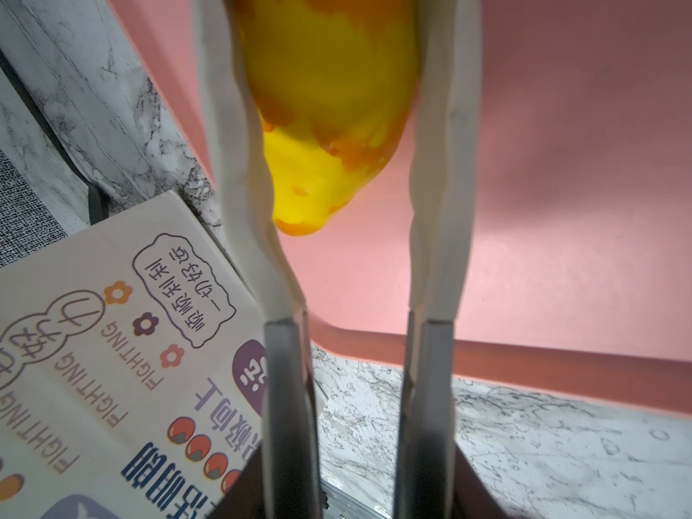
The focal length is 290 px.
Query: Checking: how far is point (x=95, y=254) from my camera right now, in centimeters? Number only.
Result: 18.0
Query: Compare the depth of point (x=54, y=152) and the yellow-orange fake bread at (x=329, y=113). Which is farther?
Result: point (x=54, y=152)
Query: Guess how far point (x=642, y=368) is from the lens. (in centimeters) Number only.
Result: 9.9
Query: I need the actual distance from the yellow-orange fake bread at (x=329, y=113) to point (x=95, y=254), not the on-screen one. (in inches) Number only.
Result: 7.2
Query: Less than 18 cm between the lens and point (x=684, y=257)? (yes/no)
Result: yes
